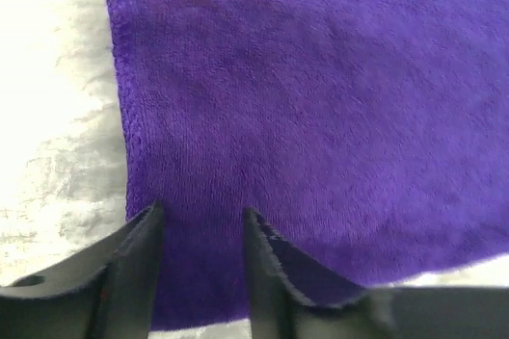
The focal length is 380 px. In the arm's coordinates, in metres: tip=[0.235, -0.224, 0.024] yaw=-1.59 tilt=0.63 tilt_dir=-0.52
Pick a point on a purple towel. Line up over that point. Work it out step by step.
Purple towel: at (328, 84)
Spot straight below the gripper: (197, 207)
Gap right in the image ≈ 0.056 m
Gap up in the image ≈ 0.047 m
Image right, in the arm's axes = (cos(yaw), sin(yaw)) = (cos(-1.59), sin(-1.59)) = (-0.019, -1.000)
Image up, in the arm's axes = (-sin(yaw), cos(yaw)) = (1.000, -0.019)
Move = gap right × image right + gap up × image up = 0.056 × (-0.019, -1.000) + 0.047 × (1.000, -0.019) = (0.046, -0.057) m
Goal = tip + move = (0.235, -0.224) + (0.046, -0.057) = (0.281, -0.281) m
Distance to move = √(0.046² + (-0.057)²) = 0.073 m
Lined up to begin with (within 0.02 m)? 0.073 ≥ 0.02, so no
